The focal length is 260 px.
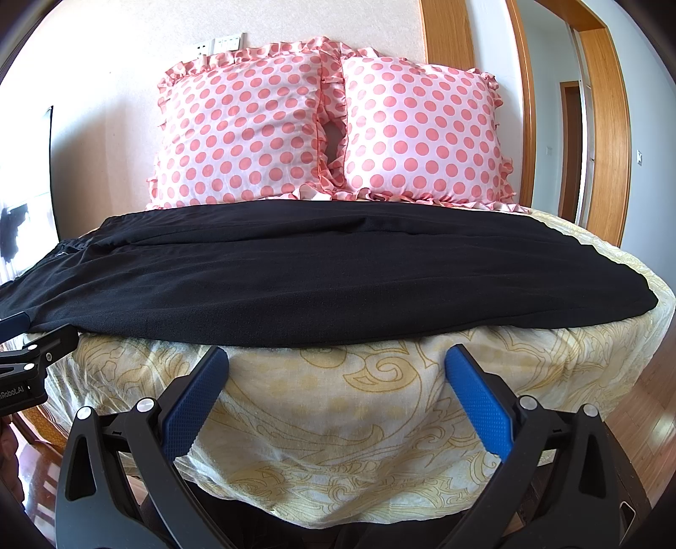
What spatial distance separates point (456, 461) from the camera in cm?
9.8

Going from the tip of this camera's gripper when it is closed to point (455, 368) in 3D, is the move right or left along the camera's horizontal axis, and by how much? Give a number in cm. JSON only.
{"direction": "right", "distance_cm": 4.8}

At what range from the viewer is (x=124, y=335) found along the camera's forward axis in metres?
0.115

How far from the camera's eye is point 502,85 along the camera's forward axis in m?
0.524

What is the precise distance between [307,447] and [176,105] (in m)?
0.724

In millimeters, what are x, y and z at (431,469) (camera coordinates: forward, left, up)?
(99, -48, -100)

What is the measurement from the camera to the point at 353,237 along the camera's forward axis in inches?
9.92

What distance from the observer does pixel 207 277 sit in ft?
0.593

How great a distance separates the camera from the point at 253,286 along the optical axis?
169 mm

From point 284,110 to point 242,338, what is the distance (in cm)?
52.9

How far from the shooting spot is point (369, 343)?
0.404ft

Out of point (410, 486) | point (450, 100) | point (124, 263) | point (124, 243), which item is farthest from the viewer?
point (450, 100)

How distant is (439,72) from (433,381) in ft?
2.127

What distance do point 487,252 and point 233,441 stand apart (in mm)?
237

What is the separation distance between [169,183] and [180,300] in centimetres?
49.0

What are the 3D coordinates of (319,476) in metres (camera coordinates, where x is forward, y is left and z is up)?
(0.094, 0.009, -0.094)

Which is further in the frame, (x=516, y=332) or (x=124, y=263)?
(x=124, y=263)

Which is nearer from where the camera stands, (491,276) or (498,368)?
(498,368)

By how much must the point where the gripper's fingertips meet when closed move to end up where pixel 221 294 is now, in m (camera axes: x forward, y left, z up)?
(0.031, 0.078, 0.023)

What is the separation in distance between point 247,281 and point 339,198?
0.336 meters

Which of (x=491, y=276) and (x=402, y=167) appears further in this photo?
(x=402, y=167)

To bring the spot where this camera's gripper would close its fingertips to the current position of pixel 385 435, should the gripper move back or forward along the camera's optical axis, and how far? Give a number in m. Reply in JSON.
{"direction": "back", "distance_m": 0.035}

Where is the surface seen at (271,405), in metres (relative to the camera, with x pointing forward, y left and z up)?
(0.095, 0.027, -0.054)

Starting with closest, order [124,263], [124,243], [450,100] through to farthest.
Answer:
[124,263] → [124,243] → [450,100]

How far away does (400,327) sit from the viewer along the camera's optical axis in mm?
120

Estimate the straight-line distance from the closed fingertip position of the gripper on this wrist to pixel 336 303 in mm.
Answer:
22

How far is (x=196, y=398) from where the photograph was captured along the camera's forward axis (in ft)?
0.246
